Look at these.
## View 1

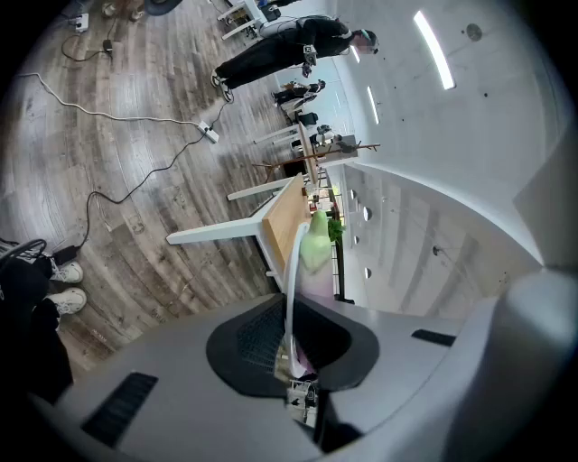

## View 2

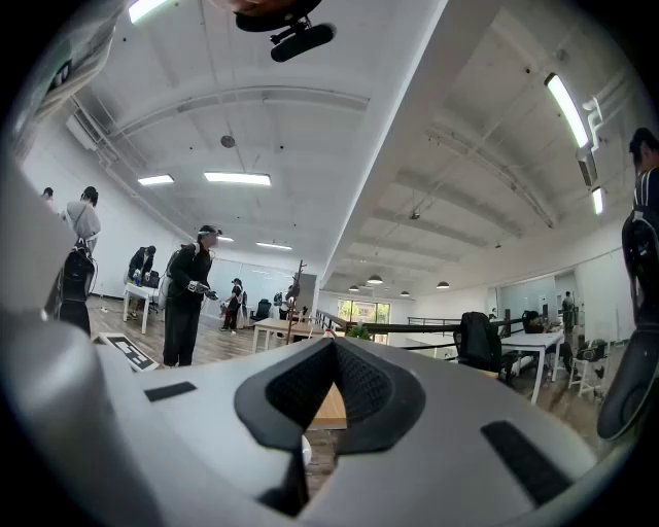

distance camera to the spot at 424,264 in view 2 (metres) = 6.11
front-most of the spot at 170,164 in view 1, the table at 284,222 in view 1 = table at 284,222 in view 1
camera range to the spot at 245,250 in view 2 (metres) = 5.84
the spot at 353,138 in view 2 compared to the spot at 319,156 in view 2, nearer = spot at 353,138 in view 2
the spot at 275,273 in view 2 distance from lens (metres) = 5.76
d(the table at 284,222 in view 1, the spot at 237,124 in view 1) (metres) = 1.67
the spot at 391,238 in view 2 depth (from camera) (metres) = 4.89
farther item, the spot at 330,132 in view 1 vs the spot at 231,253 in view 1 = spot at 330,132 in view 1
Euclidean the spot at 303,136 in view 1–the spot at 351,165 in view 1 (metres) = 4.45
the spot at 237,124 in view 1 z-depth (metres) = 1.38
